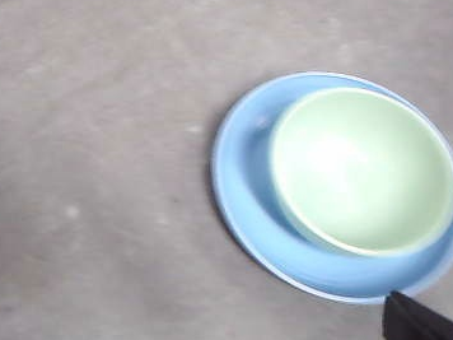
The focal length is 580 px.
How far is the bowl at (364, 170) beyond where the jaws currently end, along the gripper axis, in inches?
Roughly 14 in ahead of the tips.
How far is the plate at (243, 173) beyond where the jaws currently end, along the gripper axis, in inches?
Roughly 13 in ahead of the tips.
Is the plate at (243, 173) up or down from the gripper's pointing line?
In the gripper's frame, the vertical direction toward the plate at (243, 173) is down.
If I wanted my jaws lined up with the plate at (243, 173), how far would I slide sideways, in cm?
For the plate at (243, 173): 6 cm to the right.
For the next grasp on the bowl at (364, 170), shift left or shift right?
Right for the bowl at (364, 170).
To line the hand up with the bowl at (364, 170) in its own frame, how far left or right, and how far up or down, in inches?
The alignment correction needed for the bowl at (364, 170) in the end effector's frame is 6 in to the right and 4 in down.
